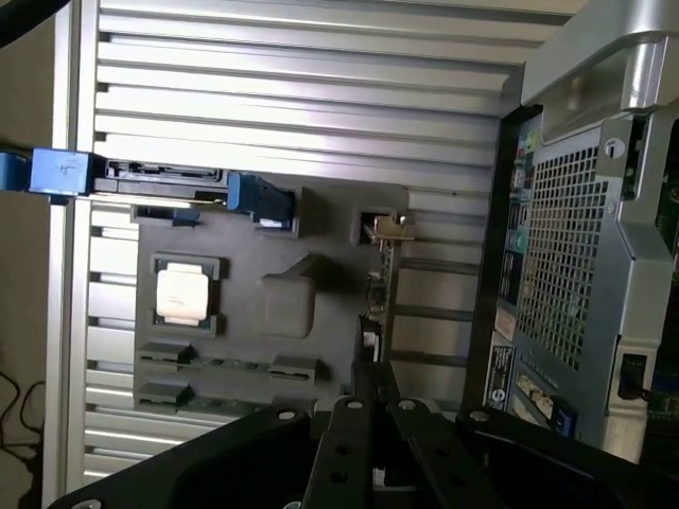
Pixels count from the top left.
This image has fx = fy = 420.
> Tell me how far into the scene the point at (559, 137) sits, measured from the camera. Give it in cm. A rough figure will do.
Around 24 cm.
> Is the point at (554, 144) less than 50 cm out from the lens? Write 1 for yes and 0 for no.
1
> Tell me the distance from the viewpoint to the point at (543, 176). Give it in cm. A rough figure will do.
Roughly 26 cm.
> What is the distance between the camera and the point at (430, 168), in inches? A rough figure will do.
Close to 13 in.
